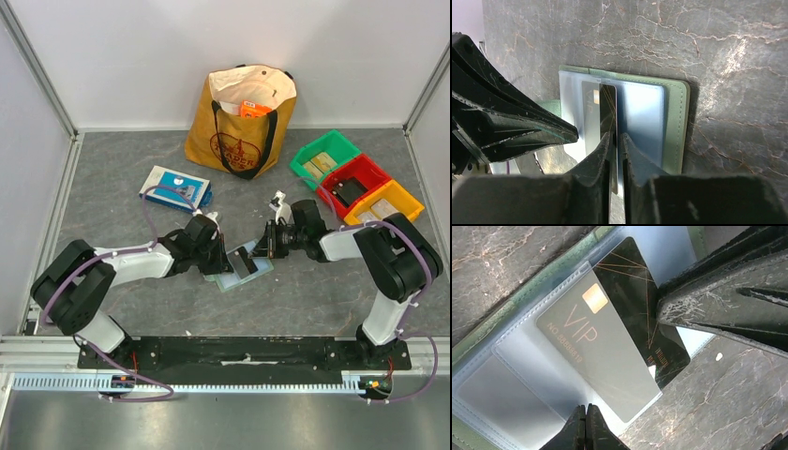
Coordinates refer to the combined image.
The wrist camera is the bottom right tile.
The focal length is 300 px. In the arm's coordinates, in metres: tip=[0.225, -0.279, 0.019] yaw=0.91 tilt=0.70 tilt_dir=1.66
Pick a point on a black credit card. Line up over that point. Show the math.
Black credit card: pixel (635, 290)
Where the gripper would land: (572, 404)
Gap right in the picture ≈ 0.028 m
Gap up in the picture ≈ 0.058 m
Picture right, in the arm's axes = (cos(yaw), sin(yaw)) = (cos(0.91), sin(0.91)) = (0.614, 0.790)
Picture up, in the arm's axes = (-sin(yaw), cos(yaw)) = (-0.790, 0.614)
Move = gap right · picture right + gap up · picture up = 0.028 · (0.614, 0.790) + 0.058 · (-0.790, 0.614) = (-0.029, 0.058) m
Target = tip + move = (0.225, -0.279) + (-0.029, 0.058) = (0.196, -0.221) m
Distance to move = √((-0.029)² + 0.058²) = 0.065 m
Lined up before the move (within 0.02 m)? 0.065 ≥ 0.02, so no
